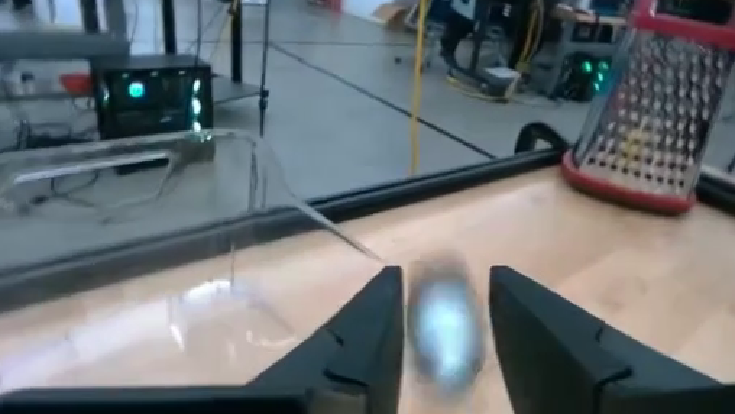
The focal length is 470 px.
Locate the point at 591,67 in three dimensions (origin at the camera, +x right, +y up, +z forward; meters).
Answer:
(2.191, 1.368, 4.414)

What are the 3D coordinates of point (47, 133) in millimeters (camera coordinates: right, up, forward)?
(-1610, 369, 2457)

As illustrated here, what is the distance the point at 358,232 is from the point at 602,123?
0.314 meters

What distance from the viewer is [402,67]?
16.224 feet

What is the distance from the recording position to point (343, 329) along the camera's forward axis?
0.075 m

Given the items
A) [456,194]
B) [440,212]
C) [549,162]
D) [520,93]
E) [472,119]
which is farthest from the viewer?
[520,93]

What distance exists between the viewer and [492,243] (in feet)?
1.384

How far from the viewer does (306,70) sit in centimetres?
439.5

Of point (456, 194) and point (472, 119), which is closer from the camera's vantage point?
point (456, 194)

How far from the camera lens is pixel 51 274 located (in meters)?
0.301

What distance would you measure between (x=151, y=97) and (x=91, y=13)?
573 mm

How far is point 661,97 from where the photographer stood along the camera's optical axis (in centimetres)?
47.8

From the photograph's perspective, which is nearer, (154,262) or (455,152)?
(154,262)

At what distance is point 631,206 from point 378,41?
5.626 metres

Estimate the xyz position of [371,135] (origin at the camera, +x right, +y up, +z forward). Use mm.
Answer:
(29, 471, 3091)

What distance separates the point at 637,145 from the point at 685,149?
0.161ft

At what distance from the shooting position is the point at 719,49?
445mm

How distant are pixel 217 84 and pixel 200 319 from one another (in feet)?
10.255

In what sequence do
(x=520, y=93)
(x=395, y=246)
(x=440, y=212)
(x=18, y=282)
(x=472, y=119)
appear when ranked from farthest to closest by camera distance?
(x=520, y=93), (x=472, y=119), (x=440, y=212), (x=395, y=246), (x=18, y=282)

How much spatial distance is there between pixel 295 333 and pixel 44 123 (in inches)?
111.91

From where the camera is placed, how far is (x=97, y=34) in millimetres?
2332

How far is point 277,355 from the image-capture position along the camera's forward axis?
0.281 meters

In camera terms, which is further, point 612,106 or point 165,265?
point 612,106
